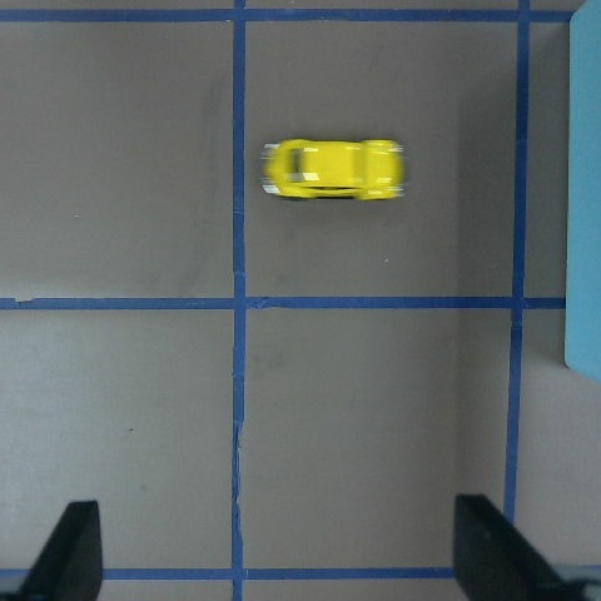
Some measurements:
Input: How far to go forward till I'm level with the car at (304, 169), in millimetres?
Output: 321mm from the fingertips.
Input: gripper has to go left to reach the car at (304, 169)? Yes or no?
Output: no
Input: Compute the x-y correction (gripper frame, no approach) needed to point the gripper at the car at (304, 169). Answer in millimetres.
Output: It's 47mm right and 135mm up.
